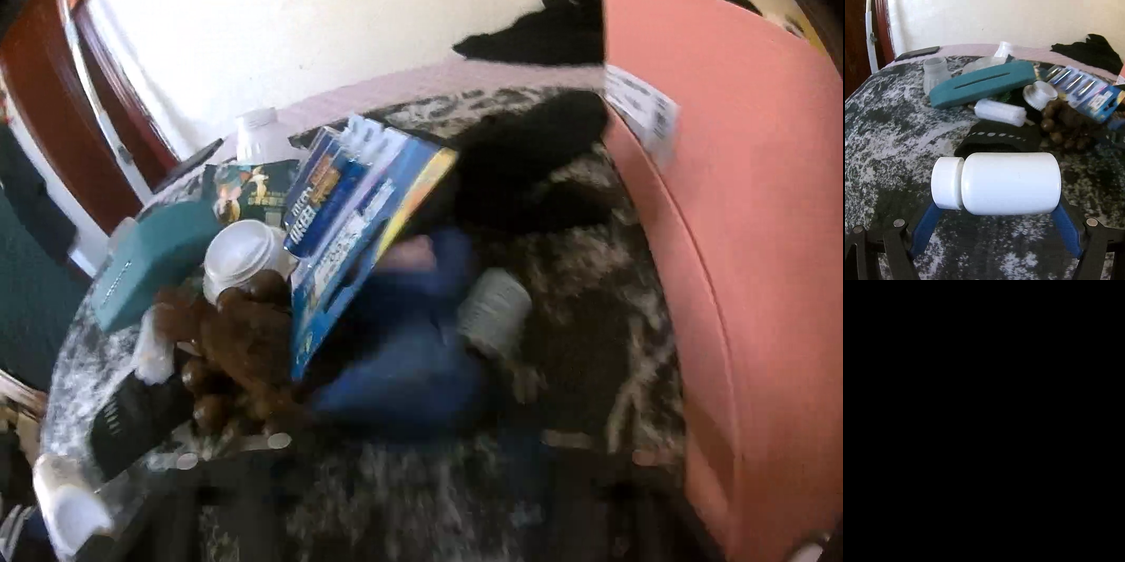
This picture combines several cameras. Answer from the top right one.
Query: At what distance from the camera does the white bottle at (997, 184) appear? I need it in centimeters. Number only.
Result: 7.7
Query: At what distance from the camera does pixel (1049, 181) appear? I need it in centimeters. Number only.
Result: 7.5
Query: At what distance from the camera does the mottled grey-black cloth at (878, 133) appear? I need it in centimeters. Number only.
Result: 21.5
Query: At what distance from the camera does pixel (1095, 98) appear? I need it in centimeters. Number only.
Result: 19.7
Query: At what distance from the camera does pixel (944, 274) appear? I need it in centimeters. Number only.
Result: 10.4
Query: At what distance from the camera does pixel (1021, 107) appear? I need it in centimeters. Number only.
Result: 19.4
